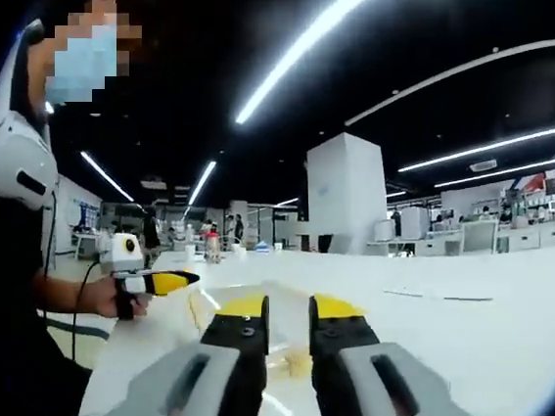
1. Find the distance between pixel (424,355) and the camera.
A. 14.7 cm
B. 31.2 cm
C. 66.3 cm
A
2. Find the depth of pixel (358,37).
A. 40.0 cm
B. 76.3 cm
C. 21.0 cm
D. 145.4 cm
D
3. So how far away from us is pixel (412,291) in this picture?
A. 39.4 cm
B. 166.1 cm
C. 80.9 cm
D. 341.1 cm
A
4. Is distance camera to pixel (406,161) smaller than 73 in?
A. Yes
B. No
B
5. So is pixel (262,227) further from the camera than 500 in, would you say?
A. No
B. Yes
A
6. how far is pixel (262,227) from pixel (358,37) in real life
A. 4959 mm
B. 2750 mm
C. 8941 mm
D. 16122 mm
A
